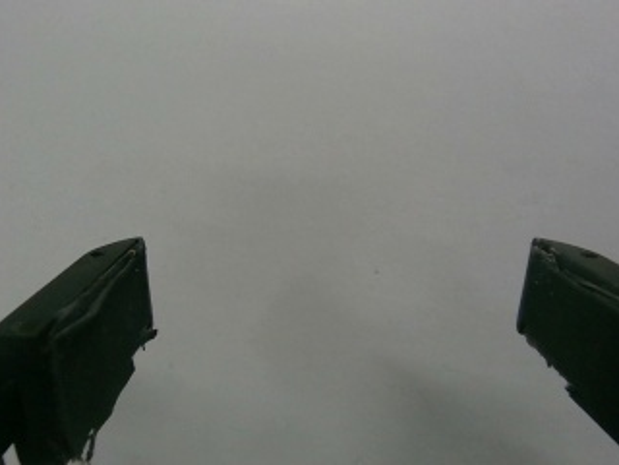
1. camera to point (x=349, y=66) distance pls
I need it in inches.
Its depth is about 8.4in.
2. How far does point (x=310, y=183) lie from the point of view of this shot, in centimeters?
Approximately 16.9cm.
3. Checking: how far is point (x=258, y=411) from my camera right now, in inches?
It's about 4.7in away.
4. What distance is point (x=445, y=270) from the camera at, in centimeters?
Maybe 14.9cm.
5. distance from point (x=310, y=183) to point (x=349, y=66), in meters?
My estimate is 0.081m.
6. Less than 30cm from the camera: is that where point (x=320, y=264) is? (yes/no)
yes
